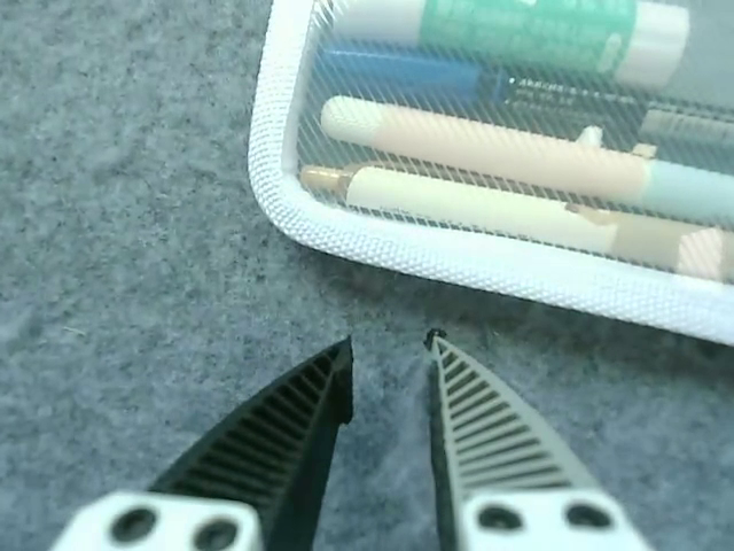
How far away does the blue pen at (400, 71) sit from the point where this was shot, in millimetres?
About 132mm

Camera distance of the surface at (717, 30), in millimetres?
About 130mm

I'd like the distance from the camera to the surface at (428, 23). I need it in millimetres.
About 133mm

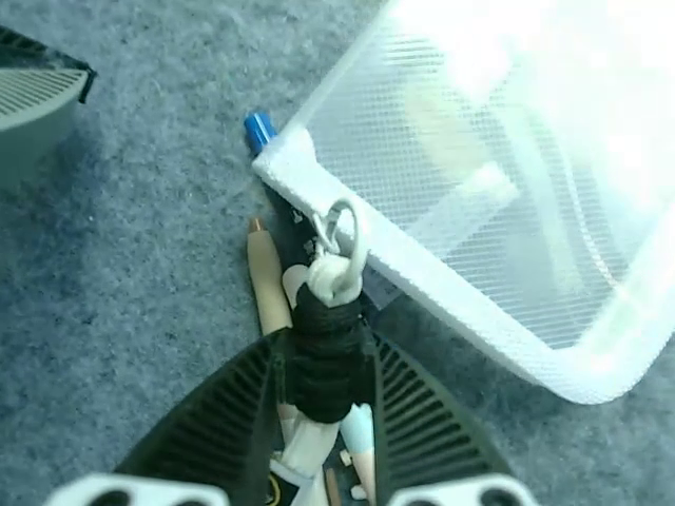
How far away does the surface at (377, 365) sit from the point where this was shot, in millimetres?
About 108mm

Camera distance of the black-wrapped pull tag at (322, 328), in millimetres?
About 110mm

I'd like the distance from the camera to the surface at (334, 330). I need it in millimetres.
About 111mm

